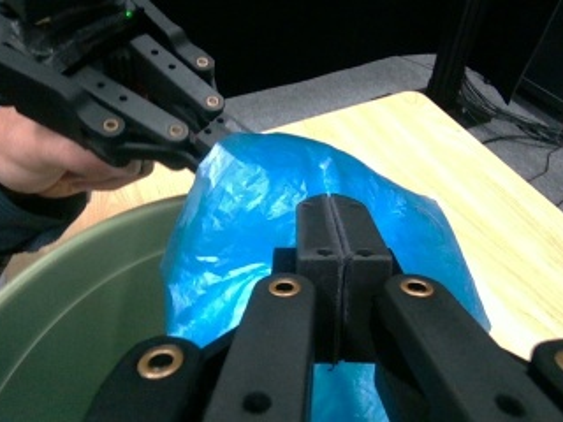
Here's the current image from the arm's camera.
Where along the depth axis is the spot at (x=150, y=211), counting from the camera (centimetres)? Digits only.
19.7
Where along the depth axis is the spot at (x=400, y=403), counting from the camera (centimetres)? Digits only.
6.6
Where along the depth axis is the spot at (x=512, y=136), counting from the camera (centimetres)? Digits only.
143.5
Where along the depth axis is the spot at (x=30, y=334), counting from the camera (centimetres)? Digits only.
18.2
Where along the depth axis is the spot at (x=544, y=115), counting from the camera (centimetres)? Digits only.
139.8
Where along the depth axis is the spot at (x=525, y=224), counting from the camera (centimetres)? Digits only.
42.1
